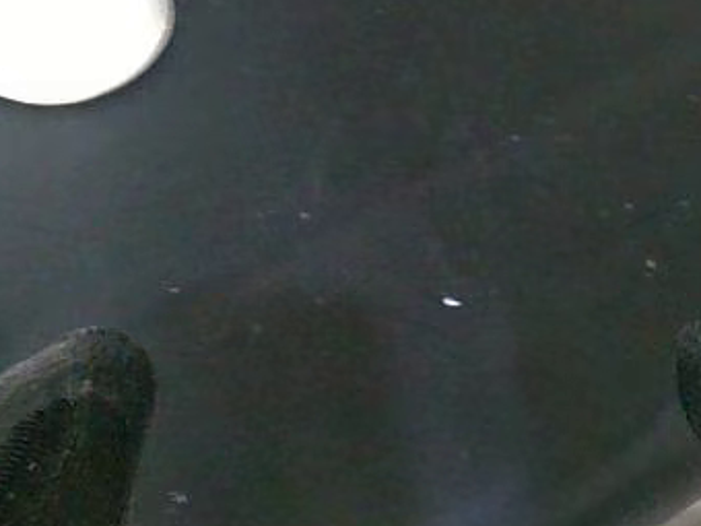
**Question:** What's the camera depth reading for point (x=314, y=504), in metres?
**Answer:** 0.186 m

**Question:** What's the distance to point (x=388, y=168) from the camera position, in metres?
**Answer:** 0.229 m

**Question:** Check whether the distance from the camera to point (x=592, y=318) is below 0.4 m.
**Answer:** Yes

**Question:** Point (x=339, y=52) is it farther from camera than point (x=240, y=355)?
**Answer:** Yes

